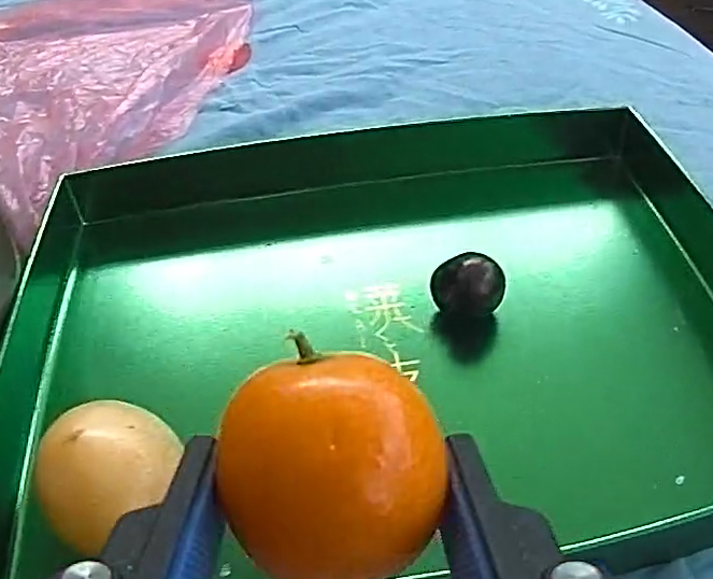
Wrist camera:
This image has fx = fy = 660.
Which lies at a shorter distance from the camera: the spot at (364, 386) or the spot at (651, 547)? Pretty sure it's the spot at (364, 386).
Which lies at a shorter distance from the camera: the spot at (81, 519) or the spot at (384, 468)? Pretty sure it's the spot at (384, 468).
Which lies at a shorter distance from the camera: the spot at (344, 340) or the spot at (30, 126)? Pretty sure it's the spot at (344, 340).
Tell me how far it is between the spot at (344, 340) and the spot at (651, 547). A rough figure will do. roughly 14 centimetres
Camera distance of the spot at (597, 293)? A rough figure will do. About 27 centimetres from the camera.
How far is the spot at (597, 293) to the spot at (384, 468)? A rough figure will do. About 20 centimetres, straight-line.
